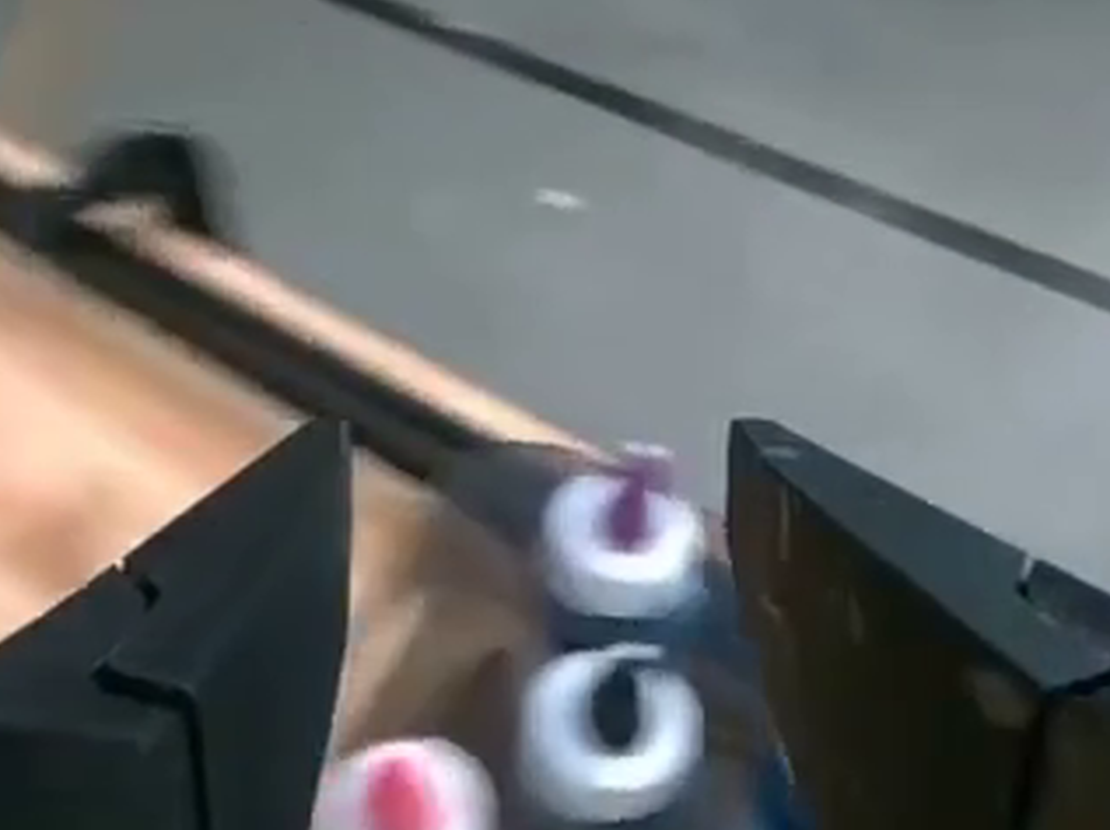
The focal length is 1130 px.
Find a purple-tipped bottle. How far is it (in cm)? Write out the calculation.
Position in the image: (621, 530)
Edge pixels: (540, 549), (704, 544)
Apparent size = sqrt((704 - 540)**2 + (549 - 544)**2) = 164 px
True size ~ 3.5 cm
Distance = focal length * true size / apparent size = 1130 * 3.5 / 164 = 24.1 cm
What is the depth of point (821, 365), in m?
1.514
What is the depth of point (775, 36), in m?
2.062
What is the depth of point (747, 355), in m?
1.526
